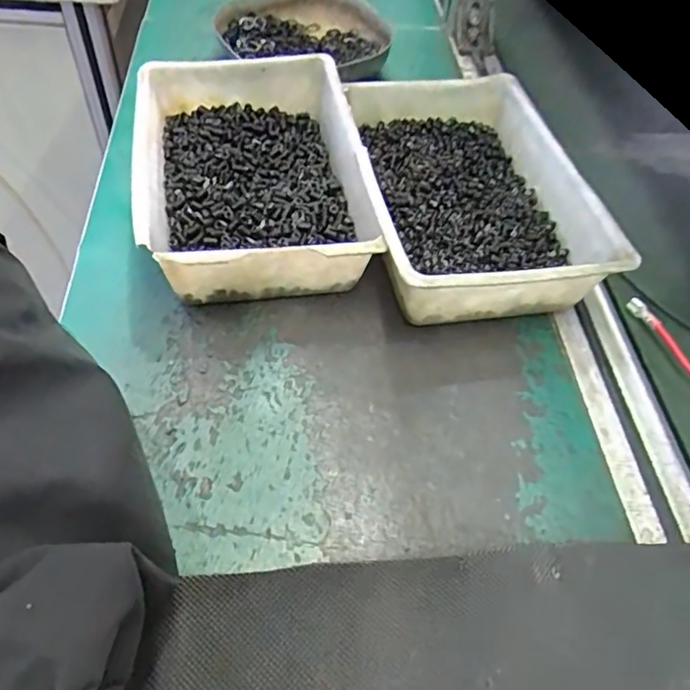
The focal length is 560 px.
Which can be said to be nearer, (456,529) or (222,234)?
(456,529)

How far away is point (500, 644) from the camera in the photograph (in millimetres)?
241

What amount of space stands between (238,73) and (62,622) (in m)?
0.370

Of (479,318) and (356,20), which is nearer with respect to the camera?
(479,318)

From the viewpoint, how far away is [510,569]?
0.831ft

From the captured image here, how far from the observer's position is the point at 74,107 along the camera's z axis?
0.698 meters

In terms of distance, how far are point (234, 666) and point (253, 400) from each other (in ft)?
0.416

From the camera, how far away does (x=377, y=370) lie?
0.325 metres

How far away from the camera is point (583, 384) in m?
0.327

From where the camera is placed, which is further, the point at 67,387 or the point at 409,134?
the point at 409,134

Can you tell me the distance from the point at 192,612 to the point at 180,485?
6.1 centimetres

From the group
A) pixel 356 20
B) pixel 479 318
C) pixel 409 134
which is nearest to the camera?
pixel 479 318

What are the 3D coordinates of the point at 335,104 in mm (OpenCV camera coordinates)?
(-6, -168, 394)

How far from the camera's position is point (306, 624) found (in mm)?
239

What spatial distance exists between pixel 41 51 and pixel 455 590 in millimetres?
721

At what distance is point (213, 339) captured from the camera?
328 mm

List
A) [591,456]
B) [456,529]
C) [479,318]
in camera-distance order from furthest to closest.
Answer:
1. [479,318]
2. [591,456]
3. [456,529]

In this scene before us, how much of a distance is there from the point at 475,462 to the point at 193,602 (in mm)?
151

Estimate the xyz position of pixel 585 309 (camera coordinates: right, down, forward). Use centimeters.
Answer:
(14.8, -2.2, 34.8)

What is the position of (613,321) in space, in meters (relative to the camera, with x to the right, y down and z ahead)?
(0.170, -0.015, 0.357)

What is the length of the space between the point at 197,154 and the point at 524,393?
0.260 m

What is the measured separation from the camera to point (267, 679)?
229 millimetres

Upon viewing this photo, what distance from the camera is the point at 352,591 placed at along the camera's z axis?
24.4 centimetres
